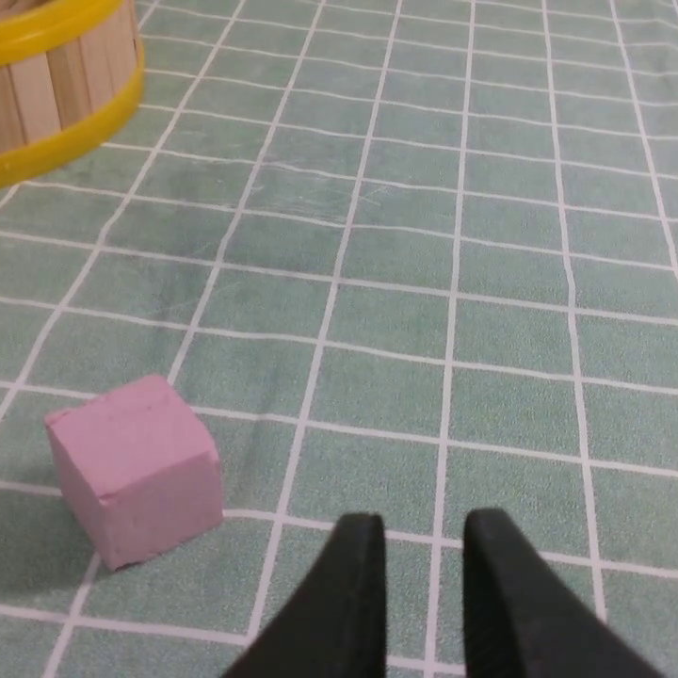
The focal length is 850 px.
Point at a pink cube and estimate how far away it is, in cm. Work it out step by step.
Pixel: (134, 467)
Edge pixels: (108, 393), (172, 549)
Span in pixels = √((172 - 108)² + (549 - 393)²) = 169 px
Real span ≈ 4.9 cm
Depth = focal length × real span / span in pixels = 850 × 4.9 / 169 = 24.6 cm
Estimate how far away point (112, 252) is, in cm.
35.1
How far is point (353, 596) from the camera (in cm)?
9.0
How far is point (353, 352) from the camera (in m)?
0.320
